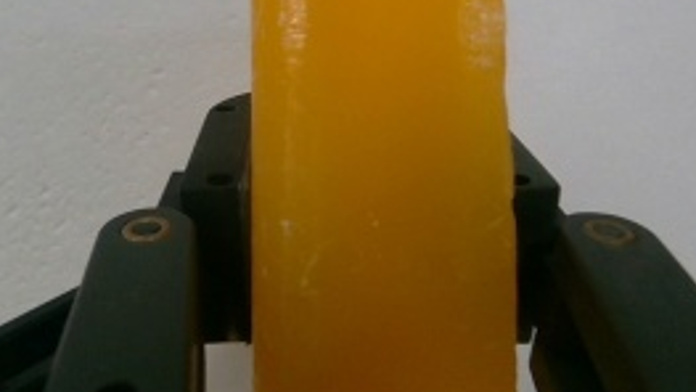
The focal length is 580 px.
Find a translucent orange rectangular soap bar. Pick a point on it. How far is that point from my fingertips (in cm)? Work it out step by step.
Where the fingertips would meet: pixel (332, 131), depth ≈ 10.8 cm
Translucent orange rectangular soap bar: pixel (382, 170), depth ≈ 7.4 cm
Forward = object depth − fingertip depth = 7.4 − 10.8 = -3.4 cm
Right of the fingertips ≈ 0.5 cm
Down from the fingertips ≈ 0.6 cm
Straight-line distance = √(forward² + right² + down²) = √((-3.4)² + 0.5² + 0.6²) = 3.5 cm
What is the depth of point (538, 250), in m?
0.082
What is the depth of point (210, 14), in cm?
15.2
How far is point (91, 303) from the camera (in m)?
0.063
